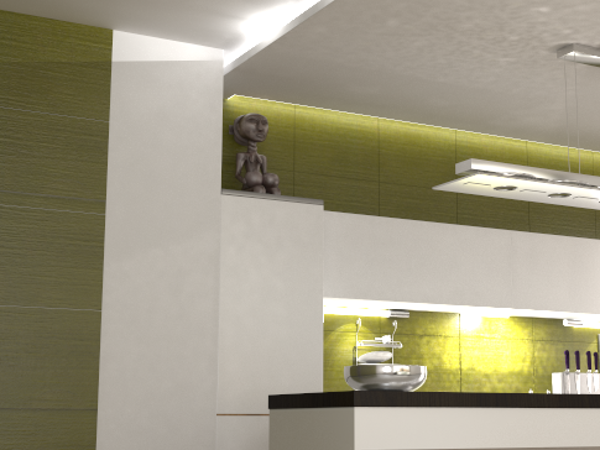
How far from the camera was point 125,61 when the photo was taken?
4.93 metres

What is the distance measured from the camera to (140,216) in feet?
15.9

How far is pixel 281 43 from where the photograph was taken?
482cm

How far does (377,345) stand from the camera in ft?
18.9

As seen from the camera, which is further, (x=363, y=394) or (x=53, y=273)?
(x=53, y=273)

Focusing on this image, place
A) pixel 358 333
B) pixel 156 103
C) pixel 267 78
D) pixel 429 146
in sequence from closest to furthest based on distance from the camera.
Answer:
pixel 156 103
pixel 267 78
pixel 358 333
pixel 429 146

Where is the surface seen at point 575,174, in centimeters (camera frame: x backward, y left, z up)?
(-464, -118, 21)

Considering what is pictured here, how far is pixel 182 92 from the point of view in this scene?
16.5 ft

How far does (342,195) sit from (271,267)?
0.93 meters

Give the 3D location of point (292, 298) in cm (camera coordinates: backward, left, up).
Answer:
(-513, 3, -34)

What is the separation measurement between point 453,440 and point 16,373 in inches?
71.6

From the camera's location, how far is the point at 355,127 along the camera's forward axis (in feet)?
19.7

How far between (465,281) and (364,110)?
1055 millimetres

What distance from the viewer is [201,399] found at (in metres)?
4.85

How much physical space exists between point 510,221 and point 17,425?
316 centimetres

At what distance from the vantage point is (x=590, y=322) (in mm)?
6519

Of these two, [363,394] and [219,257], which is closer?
[363,394]

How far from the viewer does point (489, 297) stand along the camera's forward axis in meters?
5.82

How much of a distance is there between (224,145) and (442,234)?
1228 mm

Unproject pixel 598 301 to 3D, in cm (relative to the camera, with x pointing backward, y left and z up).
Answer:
(-617, -169, -43)

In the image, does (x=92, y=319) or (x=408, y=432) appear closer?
(x=408, y=432)

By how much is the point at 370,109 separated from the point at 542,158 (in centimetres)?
135

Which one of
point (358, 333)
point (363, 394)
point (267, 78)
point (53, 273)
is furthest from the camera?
point (358, 333)
